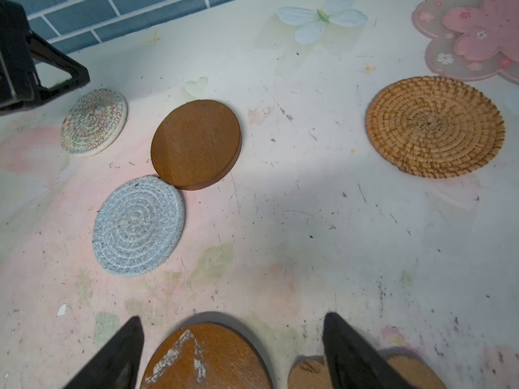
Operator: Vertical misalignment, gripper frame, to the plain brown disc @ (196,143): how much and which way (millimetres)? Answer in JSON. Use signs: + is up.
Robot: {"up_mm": 18}
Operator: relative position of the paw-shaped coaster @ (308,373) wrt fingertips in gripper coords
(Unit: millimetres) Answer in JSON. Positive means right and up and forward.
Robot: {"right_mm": 59, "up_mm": -100, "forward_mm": 34}
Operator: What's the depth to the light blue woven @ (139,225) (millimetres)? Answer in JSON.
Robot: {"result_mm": 249}
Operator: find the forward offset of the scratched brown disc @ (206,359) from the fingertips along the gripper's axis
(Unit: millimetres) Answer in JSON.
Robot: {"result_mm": 48}
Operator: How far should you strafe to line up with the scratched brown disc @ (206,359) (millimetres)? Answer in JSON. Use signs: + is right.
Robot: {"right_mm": -18}
